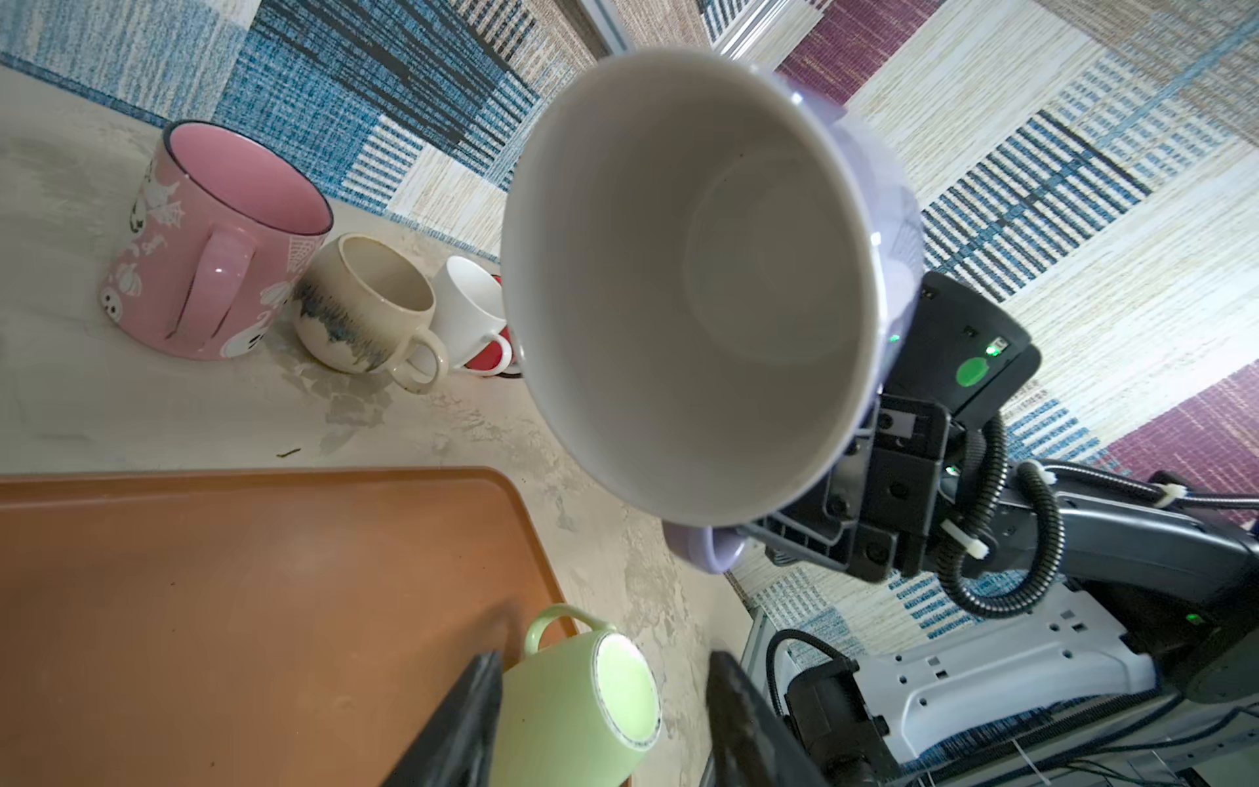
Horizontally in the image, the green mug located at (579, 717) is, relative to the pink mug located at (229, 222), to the right.
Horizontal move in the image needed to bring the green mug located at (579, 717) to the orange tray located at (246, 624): left.
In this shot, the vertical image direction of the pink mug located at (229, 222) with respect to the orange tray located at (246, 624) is up.
